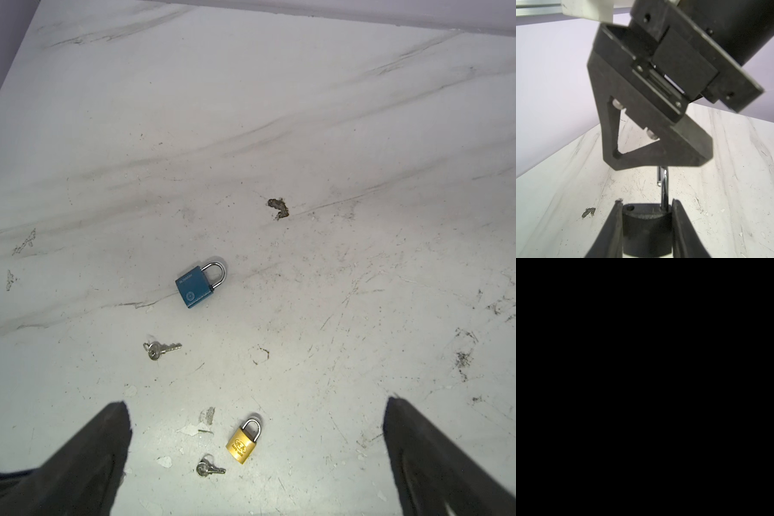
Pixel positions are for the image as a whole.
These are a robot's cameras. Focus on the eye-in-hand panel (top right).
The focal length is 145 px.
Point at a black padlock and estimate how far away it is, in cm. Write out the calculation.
Location: (647, 220)
Opposite edges: (622, 213), (671, 212)
Apparent span = √((671 - 622)² + (213 - 212)²) = 49 px
Physical span ≈ 2.8 cm
Depth = focal length × physical span / apparent span = 145 × 2.8 / 49 = 8.3 cm
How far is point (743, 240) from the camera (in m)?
0.28
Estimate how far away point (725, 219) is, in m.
0.31
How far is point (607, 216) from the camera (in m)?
0.34
